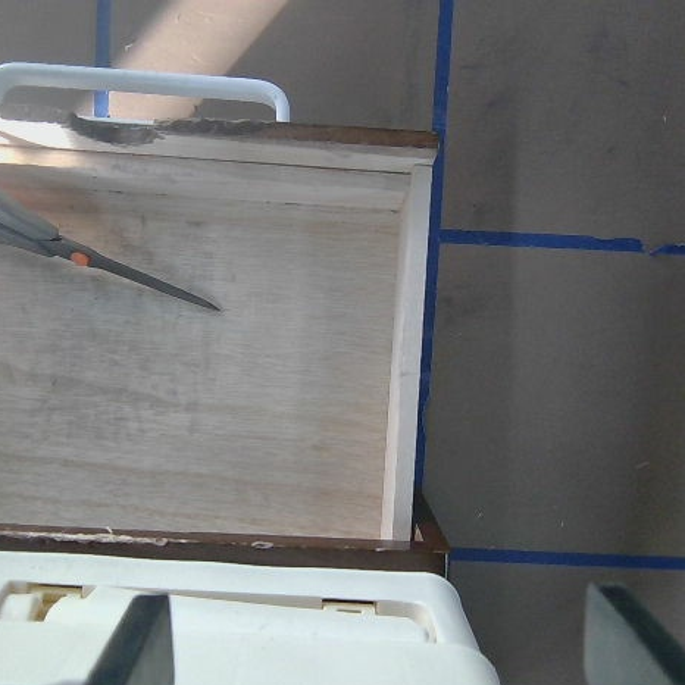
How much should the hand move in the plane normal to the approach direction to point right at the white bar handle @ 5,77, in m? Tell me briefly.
Shift 0.182 meters left and 0.183 meters up.
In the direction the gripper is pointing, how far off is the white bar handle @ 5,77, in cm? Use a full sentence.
The axial distance from the jaws to the white bar handle @ 5,77 is 21.7 centimeters.
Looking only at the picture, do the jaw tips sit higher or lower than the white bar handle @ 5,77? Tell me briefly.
The jaw tips are lower in the picture.
